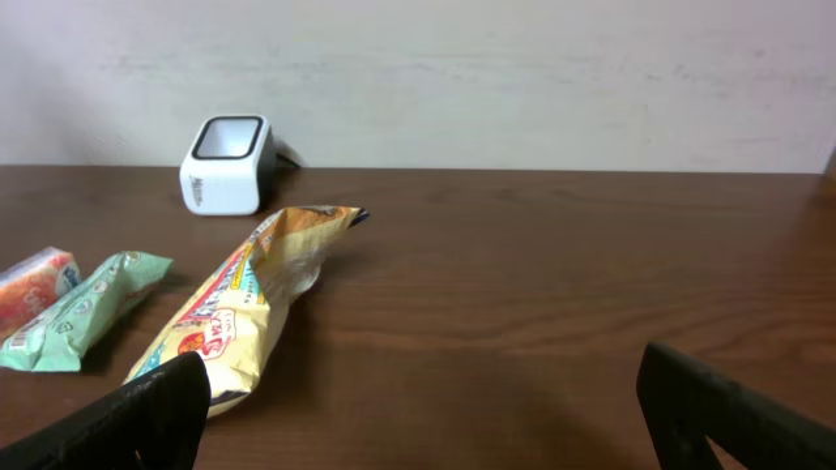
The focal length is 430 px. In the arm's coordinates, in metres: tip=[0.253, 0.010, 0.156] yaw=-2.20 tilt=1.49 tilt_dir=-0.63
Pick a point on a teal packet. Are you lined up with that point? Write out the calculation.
Teal packet: pixel (45, 347)
Where the gripper would land if it went straight down: below the image
Offset right in the image ≈ -0.255 m
Offset up in the image ≈ 0.143 m
Image right, in the arm's axes = (cos(yaw), sin(yaw)) = (cos(-2.20), sin(-2.20)) = (-0.589, -0.808)
Image up, in the arm's axes = (-sin(yaw), cos(yaw)) = (0.808, -0.589)
Move = offset right × image right + offset up × image up = -0.255 × (-0.589, -0.808) + 0.143 × (0.808, -0.589) = (0.266, 0.122) m
Target = tip + move = (0.253, 0.010) + (0.266, 0.122) = (0.519, 0.132) m
Distance to move = √(0.266² + 0.122²) = 0.293 m
Lined up (within 0.02 m)? 0.293 ≥ 0.02, so no
